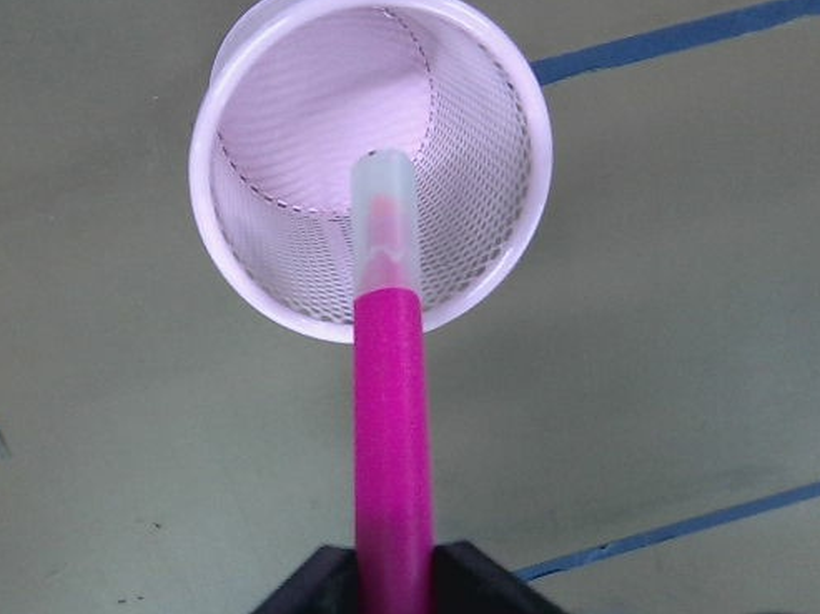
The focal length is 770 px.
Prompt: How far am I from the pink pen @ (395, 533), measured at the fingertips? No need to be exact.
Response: Something like 2 cm.

